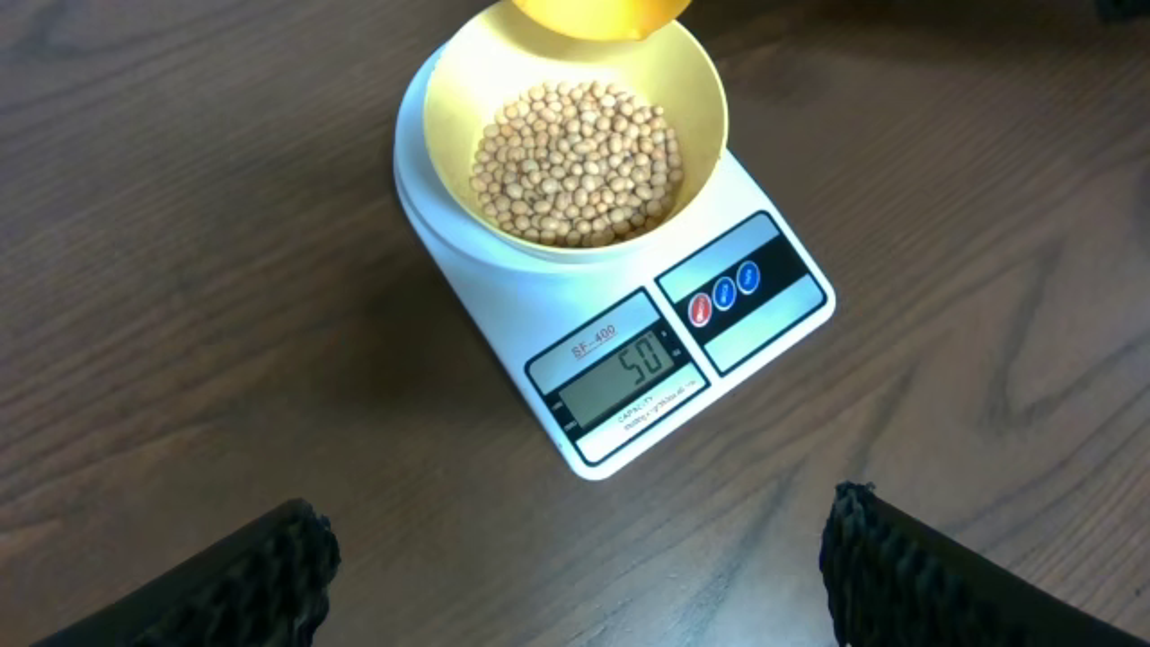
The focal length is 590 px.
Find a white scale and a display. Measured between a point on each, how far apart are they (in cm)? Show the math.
White scale: at (633, 335), depth ≈ 27.0 cm
Display: at (624, 374), depth ≈ 26.7 cm
Gap in the image plane ≈ 1.8 cm
Depth gap = 27.0 − 26.7 = 0.3 cm
Straight-line distance = √(gap in the image plane² + depth gap²) = √(1.8² + 0.3²) = 1.8 cm
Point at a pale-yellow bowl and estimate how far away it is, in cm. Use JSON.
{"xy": [505, 54], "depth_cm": 25.8}
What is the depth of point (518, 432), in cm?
27.7
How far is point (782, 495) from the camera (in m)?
0.27
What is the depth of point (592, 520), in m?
0.27
